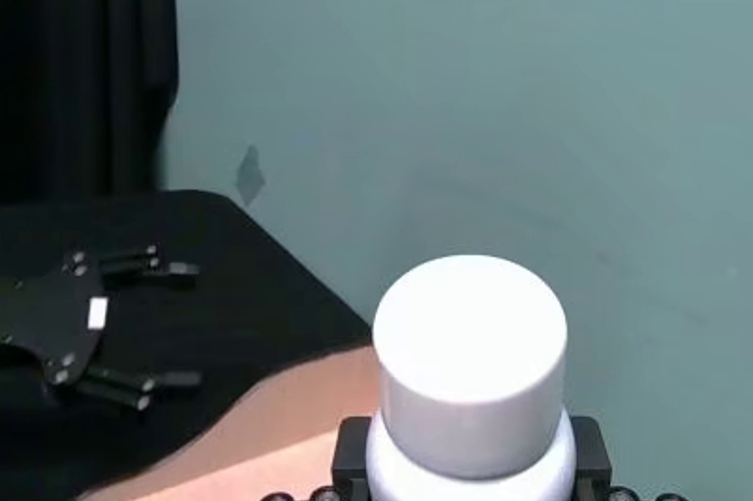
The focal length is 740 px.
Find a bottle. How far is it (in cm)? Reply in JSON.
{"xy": [470, 460], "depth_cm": 12.7}
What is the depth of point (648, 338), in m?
0.461
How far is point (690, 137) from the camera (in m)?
0.422
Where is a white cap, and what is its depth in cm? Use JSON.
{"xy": [470, 389], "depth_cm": 12.0}
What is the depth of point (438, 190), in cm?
60.2
